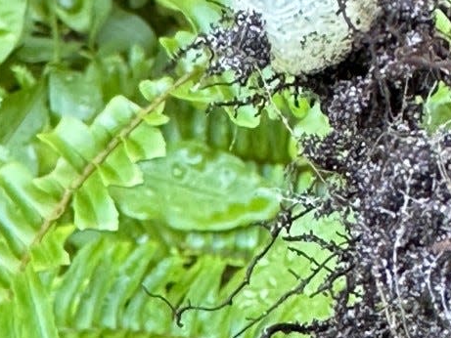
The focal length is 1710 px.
Prompt: the green leaf at (202, 191), width
Response: 1.6 cm

